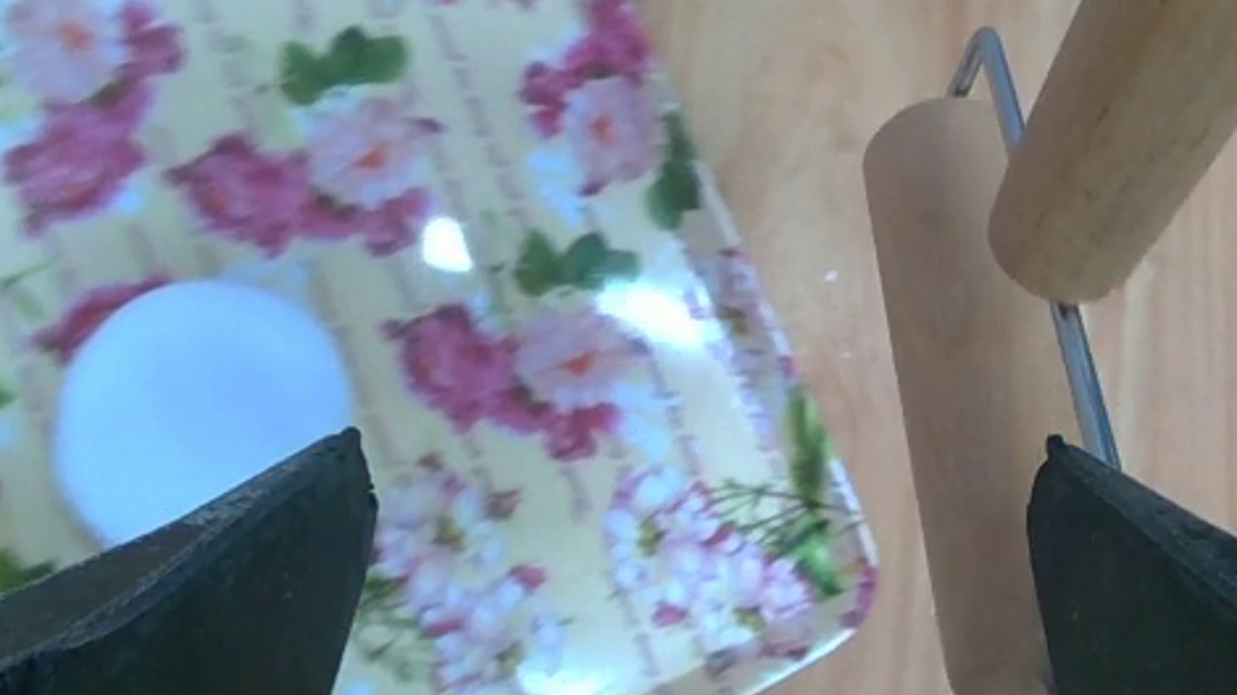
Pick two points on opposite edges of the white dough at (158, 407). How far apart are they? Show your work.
Real size ≈ 6.9 cm
Edges: (53, 465), (314, 322)
Size in pixels = √((314 − 53)² + (465 − 322)²) = 298 px
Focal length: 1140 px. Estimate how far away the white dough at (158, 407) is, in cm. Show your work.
Distance = focal length × real size ÷ size in pixels = 1140 × 6.9 ÷ 298 = 26.4 cm
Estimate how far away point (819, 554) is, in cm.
33.7
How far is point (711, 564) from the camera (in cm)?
32.9
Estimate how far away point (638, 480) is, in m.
0.326
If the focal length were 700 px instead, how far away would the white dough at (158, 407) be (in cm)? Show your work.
Distance = focal length × real size ÷ size in pixels = 700 × 6.9 ÷ 298 = 16.2 cm
